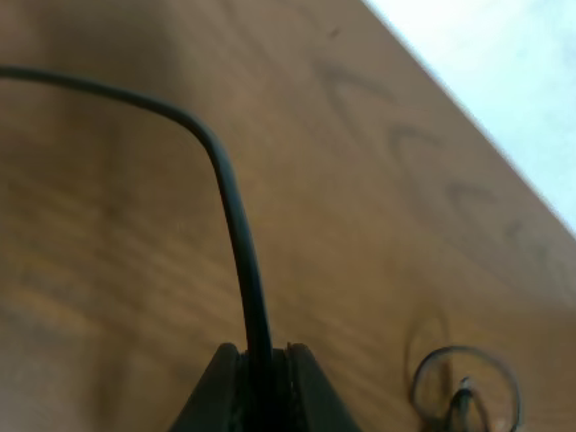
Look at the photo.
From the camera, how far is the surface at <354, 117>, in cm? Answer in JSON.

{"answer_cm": 36.8}

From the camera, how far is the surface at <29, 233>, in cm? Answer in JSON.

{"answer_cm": 19.6}

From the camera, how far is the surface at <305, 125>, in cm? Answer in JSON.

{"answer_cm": 32.8}

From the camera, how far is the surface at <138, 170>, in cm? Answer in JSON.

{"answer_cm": 23.6}

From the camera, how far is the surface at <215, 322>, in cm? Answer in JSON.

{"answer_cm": 25.7}

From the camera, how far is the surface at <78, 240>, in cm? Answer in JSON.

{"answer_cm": 21.1}

